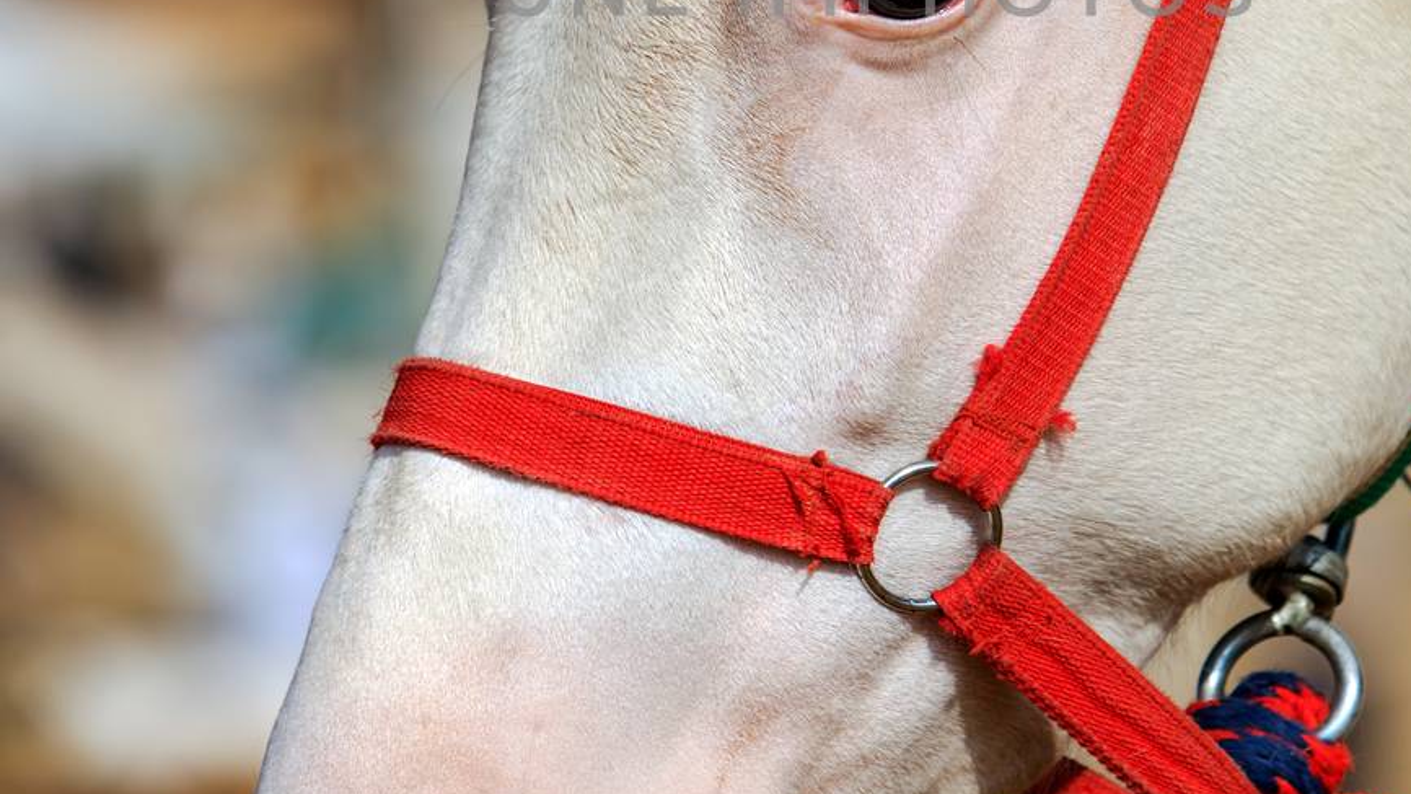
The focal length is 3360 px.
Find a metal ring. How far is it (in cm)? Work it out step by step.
Position in the image: (900, 488)
Edge pixels: (890, 612), (952, 486)
Size in pixels = sqrt((952 - 890)**2 + (612 - 486)**2) = 140 px
True size ~ 3.7 cm
Depth = focal length * true size / size in pixels = 3360 * 3.7 / 140 = 88.8 cm
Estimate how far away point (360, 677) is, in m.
0.857
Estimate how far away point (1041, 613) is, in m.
0.912
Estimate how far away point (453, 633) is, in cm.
86.0
